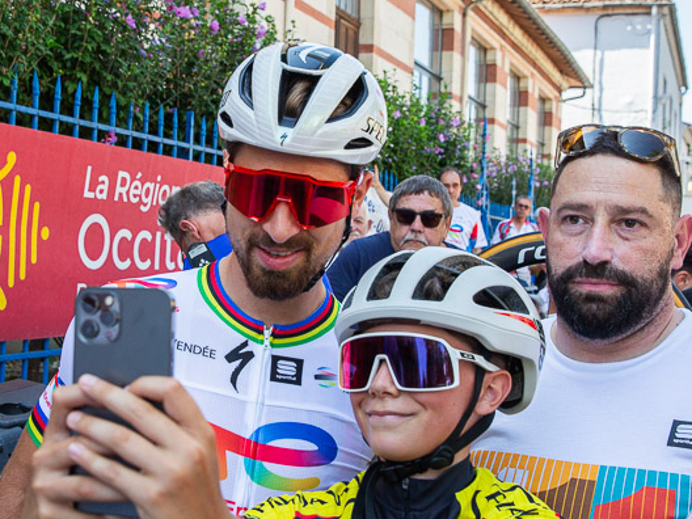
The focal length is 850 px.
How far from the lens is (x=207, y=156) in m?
7.37

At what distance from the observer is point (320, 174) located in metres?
2.13

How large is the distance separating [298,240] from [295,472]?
0.55m

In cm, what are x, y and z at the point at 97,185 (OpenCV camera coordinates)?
(-164, -49, 545)

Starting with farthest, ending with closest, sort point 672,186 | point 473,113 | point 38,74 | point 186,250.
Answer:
point 473,113, point 38,74, point 186,250, point 672,186

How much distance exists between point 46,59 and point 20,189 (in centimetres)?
138

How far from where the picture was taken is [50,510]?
0.97 metres

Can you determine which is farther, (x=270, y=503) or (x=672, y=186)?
(x=672, y=186)

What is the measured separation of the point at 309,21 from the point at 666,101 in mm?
34514

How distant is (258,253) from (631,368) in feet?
3.25

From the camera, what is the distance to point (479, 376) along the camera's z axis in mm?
1892

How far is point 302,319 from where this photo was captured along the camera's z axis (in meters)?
2.14

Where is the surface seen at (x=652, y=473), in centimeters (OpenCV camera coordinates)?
(69, 49, 209)

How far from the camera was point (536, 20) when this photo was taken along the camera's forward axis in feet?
80.9

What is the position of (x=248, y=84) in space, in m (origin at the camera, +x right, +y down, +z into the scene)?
(-0.25, -0.45, 2.18)

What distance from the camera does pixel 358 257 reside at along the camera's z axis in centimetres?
536

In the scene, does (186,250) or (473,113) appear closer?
(186,250)

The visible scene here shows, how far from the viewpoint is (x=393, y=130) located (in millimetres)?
12033

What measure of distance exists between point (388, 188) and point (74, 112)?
21.3 ft

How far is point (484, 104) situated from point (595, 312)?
70.2ft

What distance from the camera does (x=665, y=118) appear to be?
147 feet

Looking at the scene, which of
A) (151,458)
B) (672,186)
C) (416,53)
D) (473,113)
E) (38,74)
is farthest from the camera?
(473,113)
